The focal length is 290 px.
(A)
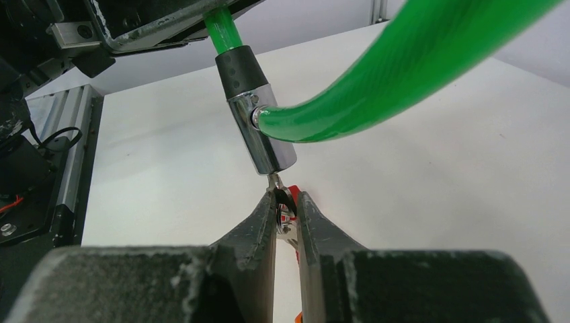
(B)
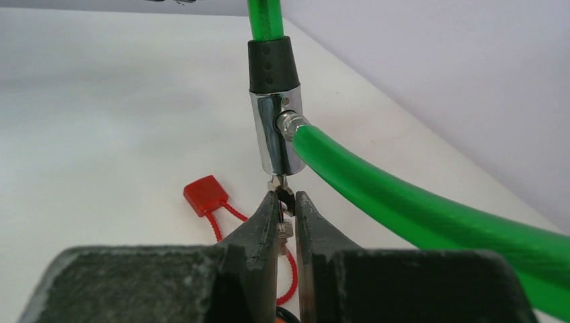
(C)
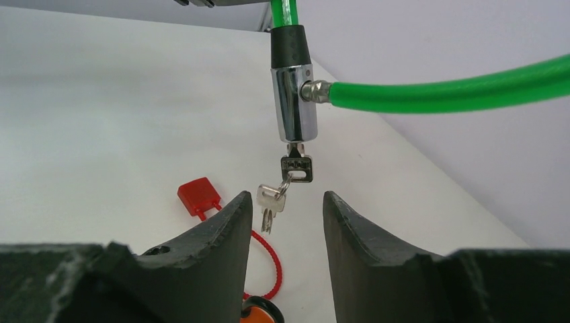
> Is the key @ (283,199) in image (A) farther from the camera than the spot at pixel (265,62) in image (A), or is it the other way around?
the spot at pixel (265,62) in image (A)
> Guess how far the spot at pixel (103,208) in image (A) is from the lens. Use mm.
351mm
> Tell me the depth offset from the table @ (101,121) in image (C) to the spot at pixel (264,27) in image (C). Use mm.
486mm
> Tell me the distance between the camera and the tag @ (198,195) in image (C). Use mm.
299mm
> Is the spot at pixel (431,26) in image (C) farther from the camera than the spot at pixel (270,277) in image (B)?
yes
